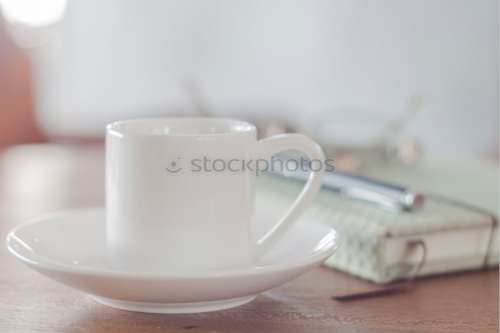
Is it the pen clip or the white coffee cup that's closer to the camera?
white coffee cup
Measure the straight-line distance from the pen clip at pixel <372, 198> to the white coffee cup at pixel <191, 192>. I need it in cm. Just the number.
11.0
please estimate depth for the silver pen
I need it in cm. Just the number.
41.3
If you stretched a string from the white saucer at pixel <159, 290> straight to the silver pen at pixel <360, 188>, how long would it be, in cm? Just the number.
14.5
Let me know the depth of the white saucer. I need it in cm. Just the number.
30.1
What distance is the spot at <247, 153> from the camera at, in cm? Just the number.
34.4
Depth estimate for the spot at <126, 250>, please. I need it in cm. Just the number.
33.8
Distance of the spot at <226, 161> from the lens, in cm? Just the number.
33.6
